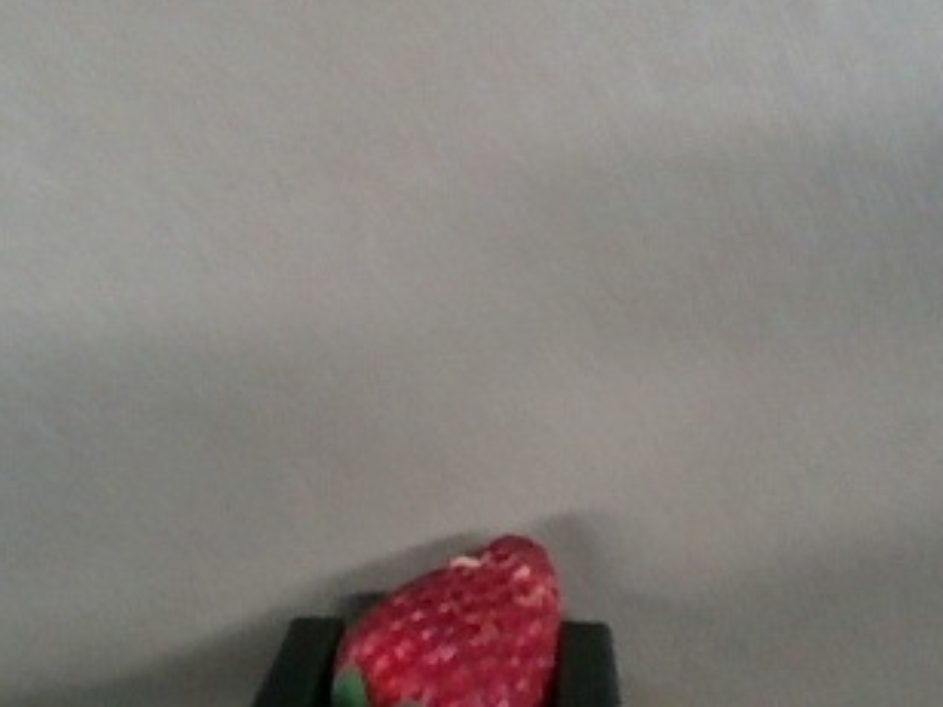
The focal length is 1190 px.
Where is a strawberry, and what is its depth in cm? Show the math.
Position in the image: (442, 690)
Endpoints: (327, 686), (557, 697)
Size in pixels = √((557 - 327)² + (697 - 686)²) = 230 px
True size ≈ 2.7 cm
Distance = focal length × true size / size in pixels = 1190 × 2.7 / 230 = 14.0 cm
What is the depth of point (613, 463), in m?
0.16
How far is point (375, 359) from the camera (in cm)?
16.0
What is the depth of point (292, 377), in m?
0.16
